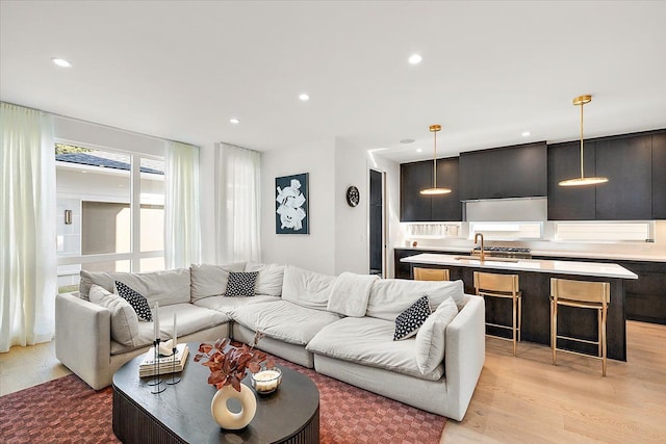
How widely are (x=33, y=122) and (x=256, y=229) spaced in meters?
3.07

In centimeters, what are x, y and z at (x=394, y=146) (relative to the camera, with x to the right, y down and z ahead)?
(103, -127, 528)

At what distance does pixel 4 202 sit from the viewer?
3375 millimetres

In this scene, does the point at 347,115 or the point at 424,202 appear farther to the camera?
the point at 424,202

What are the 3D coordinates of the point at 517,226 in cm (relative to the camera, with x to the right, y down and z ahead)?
(326, 7, 559)

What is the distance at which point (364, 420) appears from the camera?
86.0 inches

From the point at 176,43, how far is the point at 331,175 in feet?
9.04

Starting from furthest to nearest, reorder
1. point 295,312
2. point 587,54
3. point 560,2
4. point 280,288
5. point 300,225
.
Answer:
1. point 300,225
2. point 280,288
3. point 295,312
4. point 587,54
5. point 560,2

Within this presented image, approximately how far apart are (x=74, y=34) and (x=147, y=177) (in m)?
2.87

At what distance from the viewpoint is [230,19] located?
2.01 meters

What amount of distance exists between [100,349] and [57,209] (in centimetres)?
236

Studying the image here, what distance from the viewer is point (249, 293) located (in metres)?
4.16

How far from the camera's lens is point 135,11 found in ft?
6.35

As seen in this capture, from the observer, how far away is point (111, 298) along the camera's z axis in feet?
9.40

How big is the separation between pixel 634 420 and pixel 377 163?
4653mm

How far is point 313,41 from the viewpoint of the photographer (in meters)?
2.25

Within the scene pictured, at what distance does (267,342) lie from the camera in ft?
10.6

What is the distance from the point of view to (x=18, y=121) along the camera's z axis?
3455 millimetres

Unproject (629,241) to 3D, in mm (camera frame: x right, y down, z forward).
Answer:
(4519, 302, 4836)

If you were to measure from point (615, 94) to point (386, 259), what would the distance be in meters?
4.14

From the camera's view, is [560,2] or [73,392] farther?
[73,392]

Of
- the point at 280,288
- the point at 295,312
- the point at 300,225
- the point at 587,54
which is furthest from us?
the point at 300,225

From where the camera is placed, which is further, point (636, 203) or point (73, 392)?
point (636, 203)
